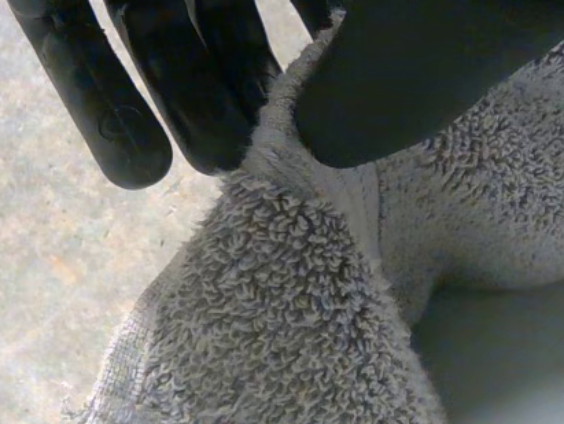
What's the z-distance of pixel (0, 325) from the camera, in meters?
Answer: 0.608 m, roughly.
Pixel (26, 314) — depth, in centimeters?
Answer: Depth: 61.5 cm.
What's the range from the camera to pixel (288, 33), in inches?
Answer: 26.8 in.
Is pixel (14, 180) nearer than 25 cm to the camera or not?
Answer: no
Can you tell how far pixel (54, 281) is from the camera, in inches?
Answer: The depth is 24.5 in.
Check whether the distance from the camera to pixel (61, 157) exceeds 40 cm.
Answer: yes
